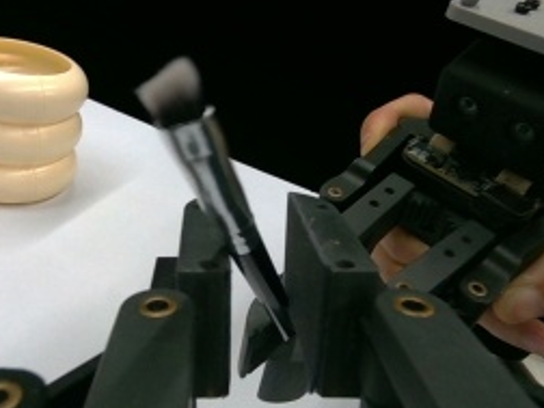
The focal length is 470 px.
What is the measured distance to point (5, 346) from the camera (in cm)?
23.3

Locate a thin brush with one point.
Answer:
(221, 184)

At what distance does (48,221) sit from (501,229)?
292 mm

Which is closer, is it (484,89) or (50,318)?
(484,89)

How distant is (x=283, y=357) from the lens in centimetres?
12.3

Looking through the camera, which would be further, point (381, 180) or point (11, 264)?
point (11, 264)

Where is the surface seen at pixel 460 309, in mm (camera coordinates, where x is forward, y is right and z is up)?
(148, 56, -32)

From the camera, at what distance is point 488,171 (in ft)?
0.599

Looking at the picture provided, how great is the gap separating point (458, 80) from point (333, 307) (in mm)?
120

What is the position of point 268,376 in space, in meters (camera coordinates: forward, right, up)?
(0.127, -0.001, -0.046)

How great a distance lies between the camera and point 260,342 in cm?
12.4

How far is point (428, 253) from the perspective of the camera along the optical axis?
0.156 meters

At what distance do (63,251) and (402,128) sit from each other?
234 millimetres

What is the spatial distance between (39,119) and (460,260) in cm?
27.4

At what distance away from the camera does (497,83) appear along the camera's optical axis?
6.39 inches

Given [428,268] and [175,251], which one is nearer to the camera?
[428,268]

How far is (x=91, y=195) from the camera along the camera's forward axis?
37.8 cm

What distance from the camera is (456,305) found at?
5.86 inches
